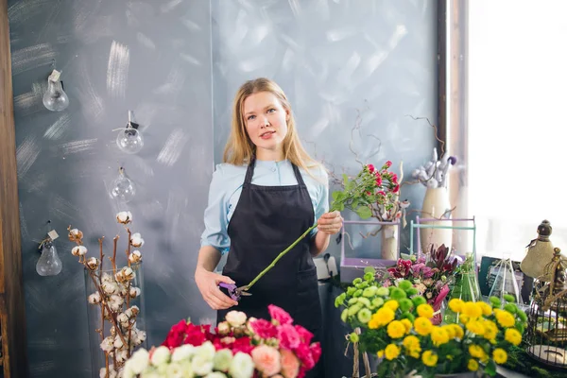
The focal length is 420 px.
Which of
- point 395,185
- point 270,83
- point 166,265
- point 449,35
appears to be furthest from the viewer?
point 449,35

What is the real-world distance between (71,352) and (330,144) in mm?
1755

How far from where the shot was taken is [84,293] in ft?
6.82

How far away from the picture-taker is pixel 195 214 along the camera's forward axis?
2.14 meters

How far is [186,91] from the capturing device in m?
2.10

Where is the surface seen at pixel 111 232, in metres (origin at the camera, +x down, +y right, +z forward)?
(0.22, -0.84, 2.08)

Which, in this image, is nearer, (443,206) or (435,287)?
(435,287)

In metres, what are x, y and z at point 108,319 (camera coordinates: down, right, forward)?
(0.57, -0.76, 1.83)

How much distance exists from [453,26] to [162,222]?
6.63 ft

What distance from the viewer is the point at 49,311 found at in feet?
6.70

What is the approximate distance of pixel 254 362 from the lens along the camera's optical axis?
2.47 feet

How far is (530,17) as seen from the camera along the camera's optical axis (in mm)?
2025

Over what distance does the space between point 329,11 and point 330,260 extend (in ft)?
4.72

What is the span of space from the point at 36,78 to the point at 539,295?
2.20m

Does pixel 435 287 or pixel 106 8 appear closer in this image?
pixel 435 287

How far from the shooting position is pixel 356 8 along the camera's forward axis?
98.7 inches

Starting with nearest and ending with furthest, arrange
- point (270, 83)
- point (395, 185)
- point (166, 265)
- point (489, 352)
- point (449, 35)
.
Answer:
point (489, 352), point (395, 185), point (270, 83), point (166, 265), point (449, 35)

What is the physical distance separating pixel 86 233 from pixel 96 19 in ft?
3.38

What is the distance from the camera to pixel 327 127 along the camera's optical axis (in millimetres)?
2490

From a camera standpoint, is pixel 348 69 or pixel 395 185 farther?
pixel 348 69

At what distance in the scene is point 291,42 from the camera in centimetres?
240

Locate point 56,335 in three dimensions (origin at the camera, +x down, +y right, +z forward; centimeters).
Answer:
(71, -111, 206)

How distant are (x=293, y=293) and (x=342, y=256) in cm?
61
